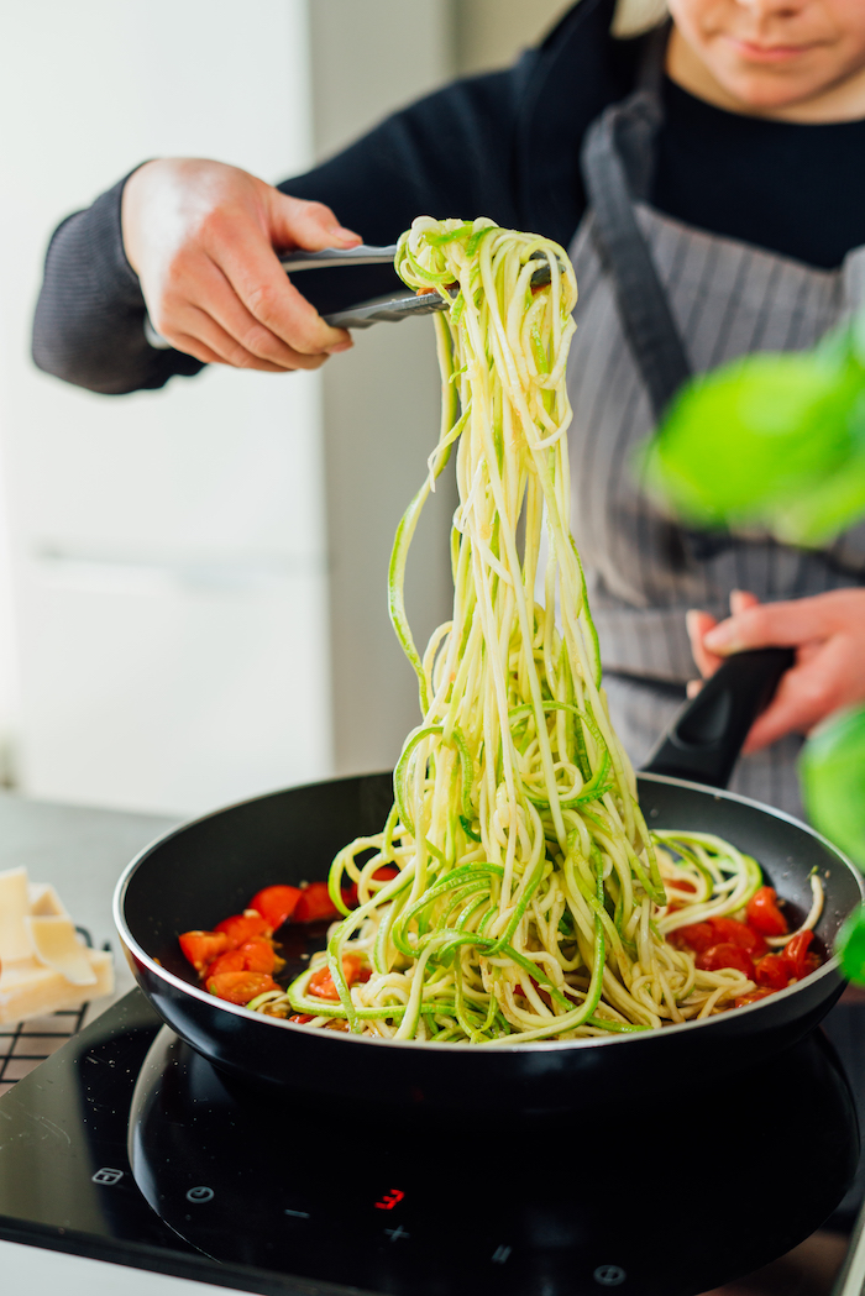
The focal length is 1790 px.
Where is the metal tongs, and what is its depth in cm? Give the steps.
Location: (381, 303)
Opposite edges: (287, 272), (544, 286)
Size in pixels = √((544 − 287)² + (286 − 272)²) = 257 px
True size ≈ 9.7 cm
Depth = focal length × true size ÷ size in pixels = 1790 × 9.7 ÷ 257 = 67.6 cm
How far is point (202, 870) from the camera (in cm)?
75.5
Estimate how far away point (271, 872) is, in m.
0.781
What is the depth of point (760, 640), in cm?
86.2
